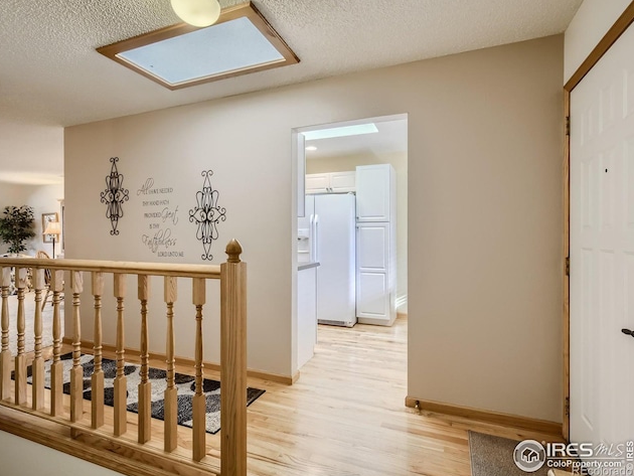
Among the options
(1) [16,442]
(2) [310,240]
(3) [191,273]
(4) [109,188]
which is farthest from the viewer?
(2) [310,240]

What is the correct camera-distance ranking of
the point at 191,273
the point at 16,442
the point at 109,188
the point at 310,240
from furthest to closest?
the point at 310,240, the point at 109,188, the point at 16,442, the point at 191,273

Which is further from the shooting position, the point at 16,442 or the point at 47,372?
the point at 47,372

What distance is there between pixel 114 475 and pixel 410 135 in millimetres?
2593

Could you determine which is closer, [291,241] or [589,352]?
[589,352]

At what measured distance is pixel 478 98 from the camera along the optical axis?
223 cm

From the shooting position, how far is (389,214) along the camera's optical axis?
4.63 meters

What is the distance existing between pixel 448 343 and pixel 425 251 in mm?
639

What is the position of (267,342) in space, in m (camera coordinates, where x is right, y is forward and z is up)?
(-0.42, 2.85, -0.87)

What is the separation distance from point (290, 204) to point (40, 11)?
1828 mm

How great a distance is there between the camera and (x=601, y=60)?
1566mm

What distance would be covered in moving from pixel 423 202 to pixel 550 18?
1.21 metres

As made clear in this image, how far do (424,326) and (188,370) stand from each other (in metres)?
2.05

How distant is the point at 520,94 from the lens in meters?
2.13

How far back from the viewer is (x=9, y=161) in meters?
5.57

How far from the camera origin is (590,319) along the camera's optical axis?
171 centimetres

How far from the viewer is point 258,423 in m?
2.18

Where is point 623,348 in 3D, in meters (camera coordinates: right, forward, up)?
(1.24, 1.39, -0.45)

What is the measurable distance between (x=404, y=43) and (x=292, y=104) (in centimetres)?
96

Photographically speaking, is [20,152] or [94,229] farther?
[20,152]

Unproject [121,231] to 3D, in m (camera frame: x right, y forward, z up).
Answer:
(-1.98, 3.46, 0.06)

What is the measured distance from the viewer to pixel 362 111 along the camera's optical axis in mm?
2532

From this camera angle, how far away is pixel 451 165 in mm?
2294
